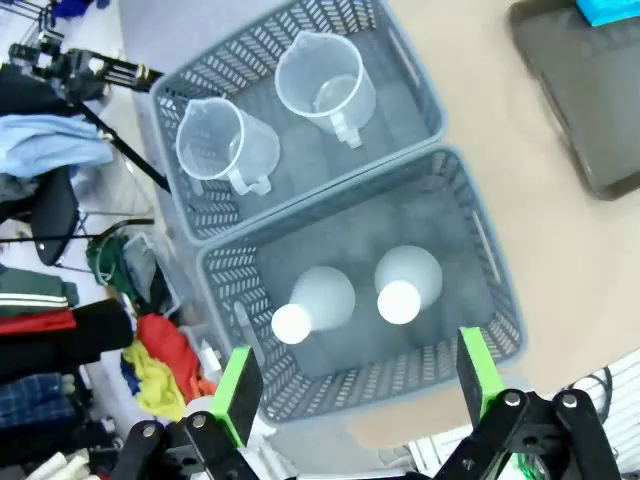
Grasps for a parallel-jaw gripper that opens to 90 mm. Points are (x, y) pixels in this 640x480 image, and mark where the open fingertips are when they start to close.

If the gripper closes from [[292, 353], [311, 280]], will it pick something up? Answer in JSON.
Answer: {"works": true}

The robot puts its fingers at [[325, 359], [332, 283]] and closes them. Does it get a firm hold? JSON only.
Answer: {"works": false, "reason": "slips"}

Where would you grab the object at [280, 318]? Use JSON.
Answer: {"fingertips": [[291, 289], [324, 335]]}

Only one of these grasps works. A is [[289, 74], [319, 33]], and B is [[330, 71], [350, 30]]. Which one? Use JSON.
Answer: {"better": "B", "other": "finger_hits_object"}

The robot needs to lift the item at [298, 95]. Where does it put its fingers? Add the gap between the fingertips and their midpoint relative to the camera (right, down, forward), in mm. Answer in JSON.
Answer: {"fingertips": [[348, 84], [378, 98]], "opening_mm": 37, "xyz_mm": [43, -165, 362]}

